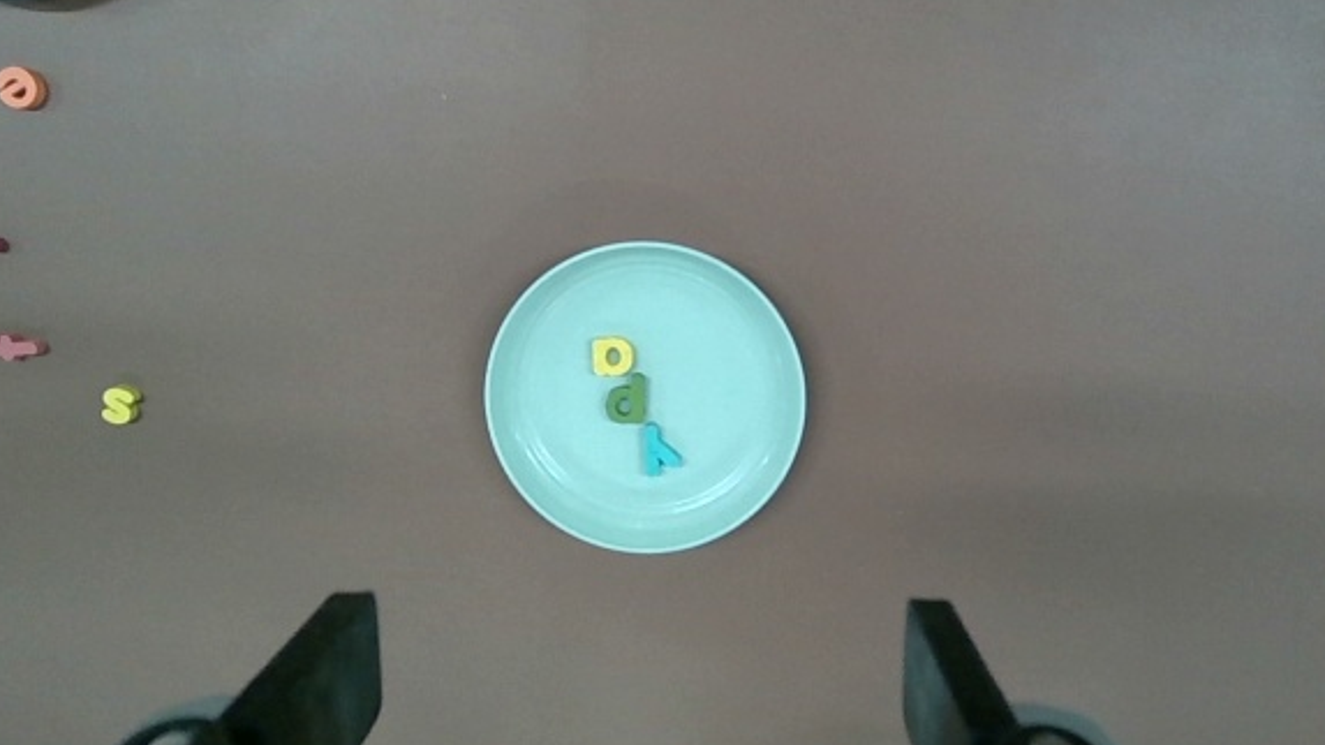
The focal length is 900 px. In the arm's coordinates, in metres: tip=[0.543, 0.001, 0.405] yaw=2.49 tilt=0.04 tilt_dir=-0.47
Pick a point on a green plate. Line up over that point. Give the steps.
Green plate: at (738, 336)
Spot straight below the gripper: (709, 309)
Offset right in the picture ≈ 0.018 m
Offset up in the picture ≈ -0.017 m
Picture right, in the arm's axes = (cos(yaw), sin(yaw)) = (cos(2.49), sin(2.49)) = (-0.795, 0.606)
Picture up, in the arm's axes = (-sin(yaw), cos(yaw)) = (-0.606, -0.795)
Move = offset right × picture right + offset up × picture up = 0.018 × (-0.795, 0.606) + (-0.017) × (-0.606, -0.795) = (-0.004, 0.024) m
New position = tip + move = (0.543, 0.001) + (-0.004, 0.024) = (0.539, 0.025) m
Length of the move = √((-0.004)² + 0.024²) = 0.024 m
Lined up to begin with (within 0.02 m)? 0.024 ≥ 0.02, so no
